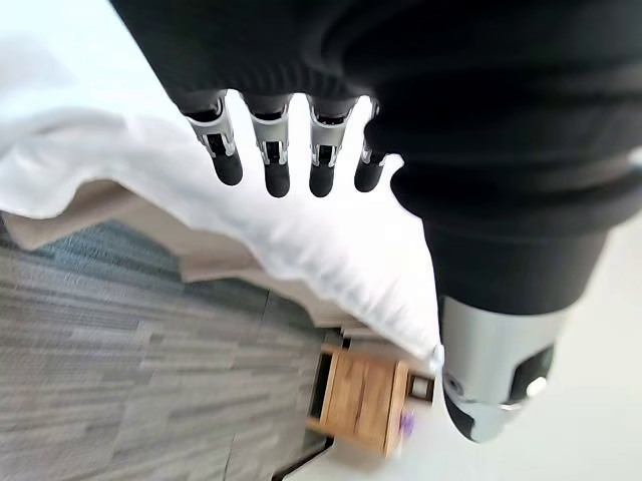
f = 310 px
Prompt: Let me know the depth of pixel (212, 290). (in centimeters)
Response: Maybe 87.2 centimeters.

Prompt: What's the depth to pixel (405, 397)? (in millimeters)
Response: Depth: 1449 millimeters.

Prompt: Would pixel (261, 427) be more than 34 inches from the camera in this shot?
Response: Yes.

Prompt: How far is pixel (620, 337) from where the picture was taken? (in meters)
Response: It's about 1.290 meters away.

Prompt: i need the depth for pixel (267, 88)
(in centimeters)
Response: 7.9 centimeters, roughly.

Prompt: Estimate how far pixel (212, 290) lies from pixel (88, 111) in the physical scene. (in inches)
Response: They're about 29.0 inches apart.

